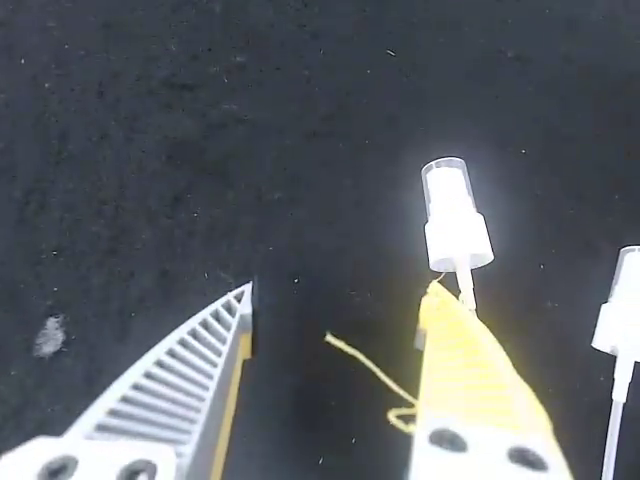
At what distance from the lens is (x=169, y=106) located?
0.610ft

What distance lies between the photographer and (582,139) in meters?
0.207

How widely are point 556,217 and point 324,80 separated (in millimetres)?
115

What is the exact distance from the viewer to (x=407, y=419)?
15.7cm

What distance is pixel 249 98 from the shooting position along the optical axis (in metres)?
0.192

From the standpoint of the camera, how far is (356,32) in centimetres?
21.2

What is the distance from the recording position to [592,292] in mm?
182

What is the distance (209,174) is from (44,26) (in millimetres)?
97

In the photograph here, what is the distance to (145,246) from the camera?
0.166 meters

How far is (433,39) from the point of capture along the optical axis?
216 mm

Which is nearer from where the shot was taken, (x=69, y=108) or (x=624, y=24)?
(x=69, y=108)

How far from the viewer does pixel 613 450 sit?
0.161m

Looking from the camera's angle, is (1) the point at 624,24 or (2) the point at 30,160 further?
(1) the point at 624,24

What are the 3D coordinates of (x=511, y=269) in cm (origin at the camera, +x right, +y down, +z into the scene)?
(8.1, 1.5, 18.1)

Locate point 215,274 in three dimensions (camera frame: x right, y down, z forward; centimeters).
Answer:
(-3.4, 1.5, 16.6)

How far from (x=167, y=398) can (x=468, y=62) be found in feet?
0.648

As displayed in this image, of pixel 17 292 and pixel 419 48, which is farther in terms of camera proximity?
pixel 419 48

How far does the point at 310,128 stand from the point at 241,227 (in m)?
0.053

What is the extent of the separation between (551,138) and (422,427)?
17.3 cm

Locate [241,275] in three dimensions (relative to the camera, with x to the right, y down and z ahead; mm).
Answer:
(-24, 16, 167)
